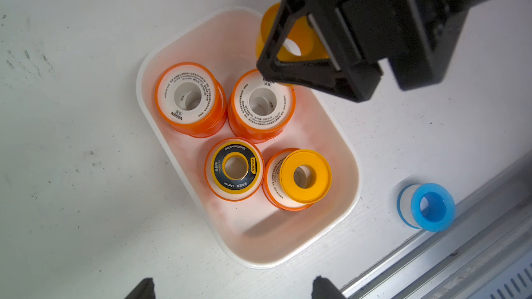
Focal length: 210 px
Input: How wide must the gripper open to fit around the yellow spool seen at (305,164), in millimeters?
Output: Probably around 56 mm.
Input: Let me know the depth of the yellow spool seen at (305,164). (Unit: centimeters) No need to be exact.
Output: Somewhere near 24 cm.
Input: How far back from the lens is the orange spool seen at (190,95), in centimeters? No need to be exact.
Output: The depth is 25 cm.
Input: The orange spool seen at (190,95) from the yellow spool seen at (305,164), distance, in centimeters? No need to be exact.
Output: 15 cm
